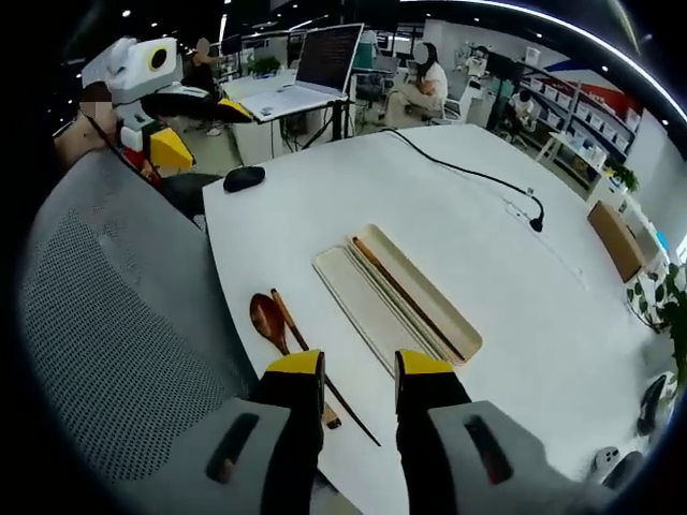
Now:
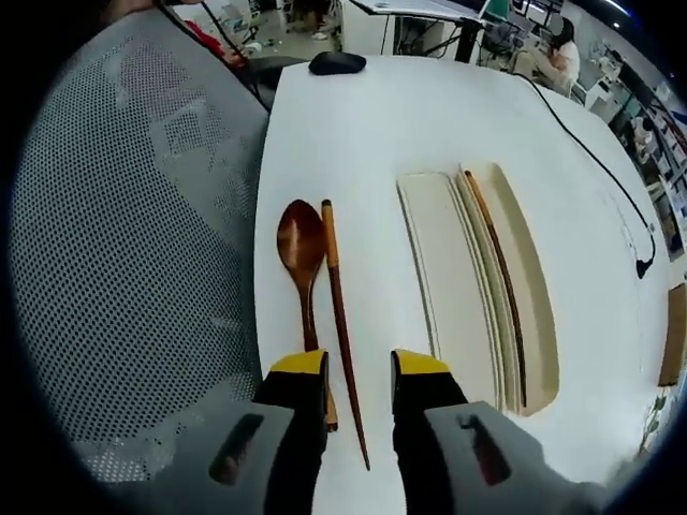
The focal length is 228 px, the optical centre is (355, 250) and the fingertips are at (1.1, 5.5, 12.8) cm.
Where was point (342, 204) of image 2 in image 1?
[283, 288]
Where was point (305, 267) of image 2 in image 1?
[276, 333]
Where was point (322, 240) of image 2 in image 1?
[280, 314]
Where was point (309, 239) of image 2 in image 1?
[272, 315]
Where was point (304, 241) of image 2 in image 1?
[270, 318]
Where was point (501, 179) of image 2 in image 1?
[378, 232]
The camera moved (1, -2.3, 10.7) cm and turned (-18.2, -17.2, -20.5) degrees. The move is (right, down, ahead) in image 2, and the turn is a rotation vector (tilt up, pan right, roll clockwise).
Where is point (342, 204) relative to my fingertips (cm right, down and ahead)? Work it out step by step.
Same point in image 1: (283, 288)
Lens distortion: too large to triangulate
Depth by eye ≈ 19.9 cm
Right of the camera = (x - centre x) * depth / focal length = (342 - 355) * 19.9 / 228 = -1.1 cm
Down from the camera = (y - centre y) * depth / focal length = (204 - 250) * 19.9 / 228 = -4.0 cm
Offset = (right, down, depth) - fingertips = (-1.1, -4.0, 19.9) - (1.1, 5.5, 12.8) = (-2.2, -9.5, 7.1) cm
Between the fingers? no
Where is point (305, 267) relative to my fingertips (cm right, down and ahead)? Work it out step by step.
Same point in image 1: (276, 333)
Lens distortion: too large to triangulate
Depth by eye ≈ 16.9 cm
Right of the camera = (x - centre x) * depth / focal length = (305 - 355) * 16.9 / 228 = -3.7 cm
Down from the camera = (y - centre y) * depth / focal length = (267 - 250) * 16.9 / 228 = 1.3 cm
Offset = (right, down, depth) - fingertips = (-3.7, 1.3, 16.9) - (1.1, 5.5, 12.8) = (-4.8, -4.2, 4.1) cm
Between the fingers? no
